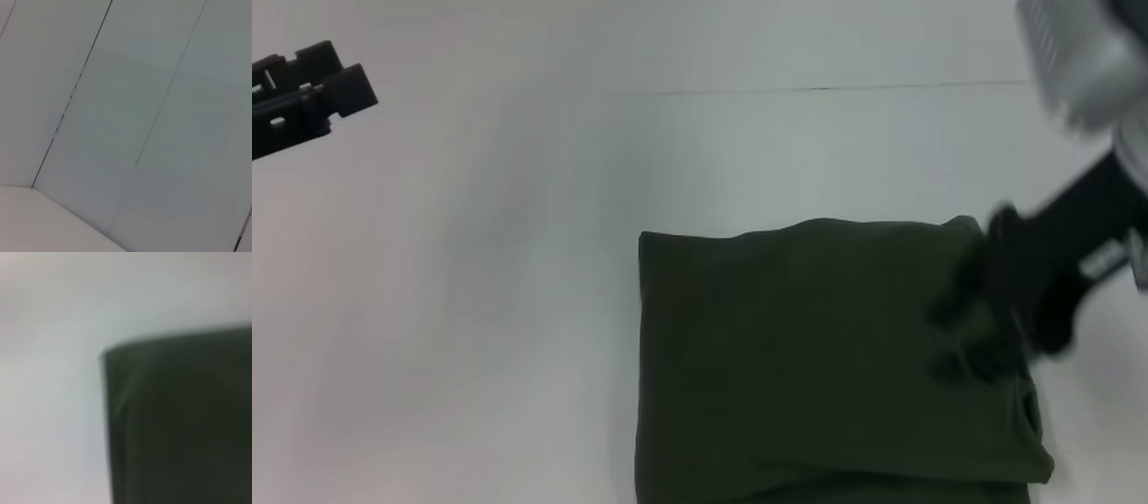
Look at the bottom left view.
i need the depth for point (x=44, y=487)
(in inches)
About 12.0 in.
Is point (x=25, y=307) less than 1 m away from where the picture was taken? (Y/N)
Y.
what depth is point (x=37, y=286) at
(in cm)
About 40.2 cm.
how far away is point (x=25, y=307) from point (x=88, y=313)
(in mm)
About 73 mm.
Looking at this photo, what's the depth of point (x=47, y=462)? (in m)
About 0.312 m.
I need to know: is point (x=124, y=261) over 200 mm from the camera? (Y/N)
Y.
